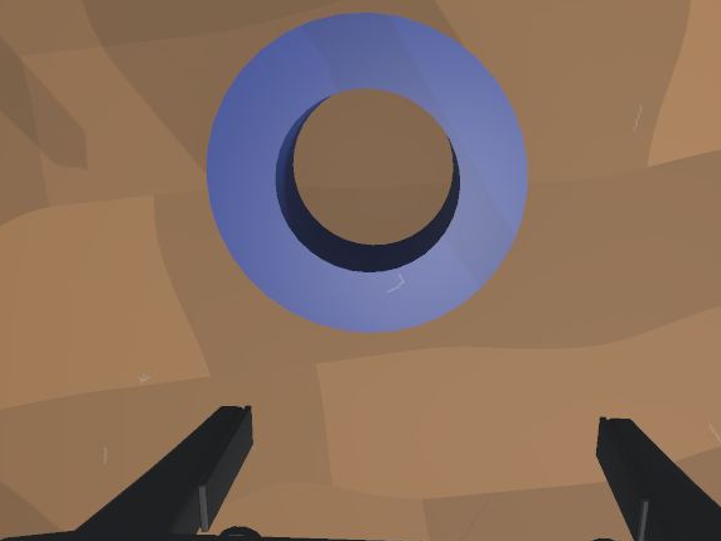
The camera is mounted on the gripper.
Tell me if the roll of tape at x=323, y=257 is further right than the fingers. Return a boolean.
false
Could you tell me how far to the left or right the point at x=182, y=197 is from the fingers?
It comes to 0.049 m left.
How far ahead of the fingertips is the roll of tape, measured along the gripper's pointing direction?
0.007 m more.
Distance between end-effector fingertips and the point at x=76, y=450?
It's 0.086 m.
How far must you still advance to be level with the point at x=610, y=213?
Something like 0.027 m.
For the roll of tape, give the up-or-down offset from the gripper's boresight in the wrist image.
Jog 0.031 m up.
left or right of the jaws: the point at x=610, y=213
Right, no doubt.
